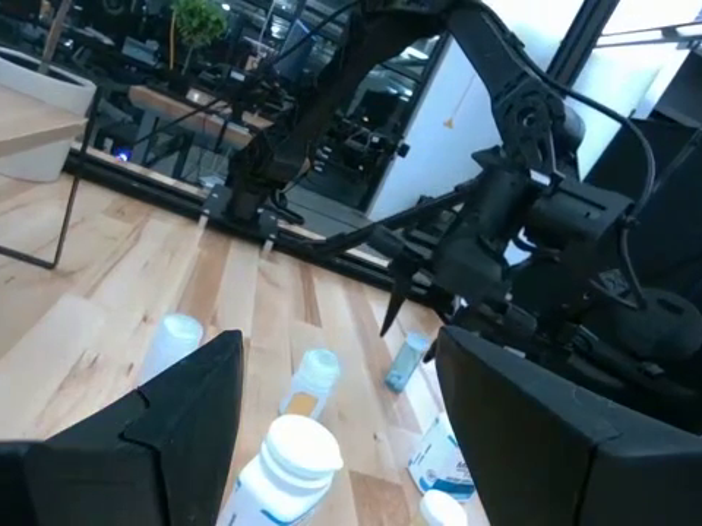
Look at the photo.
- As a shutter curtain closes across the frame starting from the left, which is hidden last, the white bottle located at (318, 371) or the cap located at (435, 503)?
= the cap
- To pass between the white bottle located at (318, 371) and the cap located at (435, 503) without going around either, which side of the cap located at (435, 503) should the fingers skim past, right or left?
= left
